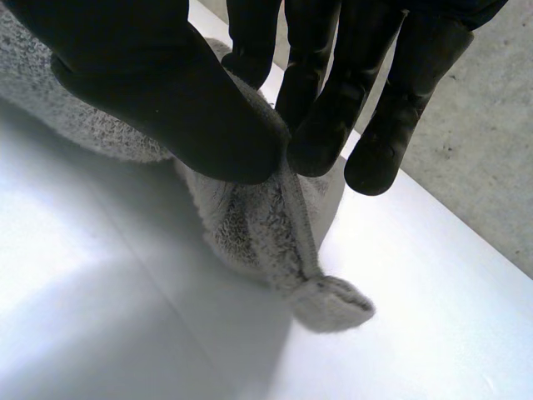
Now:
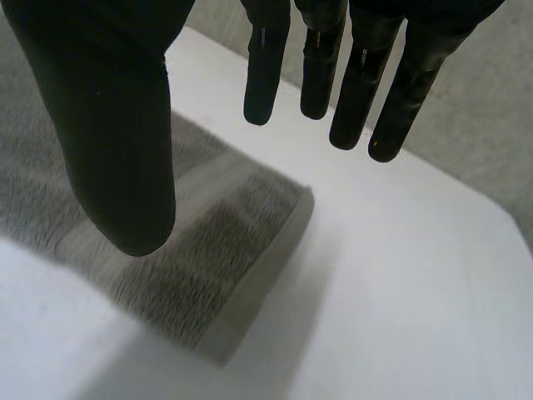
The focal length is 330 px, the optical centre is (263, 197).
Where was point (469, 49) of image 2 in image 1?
out of view
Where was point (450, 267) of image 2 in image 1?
out of view
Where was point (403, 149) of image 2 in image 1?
[528, 277]
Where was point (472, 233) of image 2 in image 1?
out of view
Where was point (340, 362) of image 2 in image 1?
out of view
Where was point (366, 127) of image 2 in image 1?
[484, 239]
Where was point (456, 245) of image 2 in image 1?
out of view
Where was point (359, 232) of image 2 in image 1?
out of view
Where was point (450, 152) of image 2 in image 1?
out of view
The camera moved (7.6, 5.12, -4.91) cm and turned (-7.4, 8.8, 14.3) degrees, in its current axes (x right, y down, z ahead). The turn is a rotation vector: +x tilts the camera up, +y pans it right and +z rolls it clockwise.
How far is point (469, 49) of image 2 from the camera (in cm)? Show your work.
In image 1: out of view, so can't triangulate
Depth ≈ 53.1 cm
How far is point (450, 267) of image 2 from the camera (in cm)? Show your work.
In image 1: out of view, so can't triangulate
Depth ≈ 38.1 cm
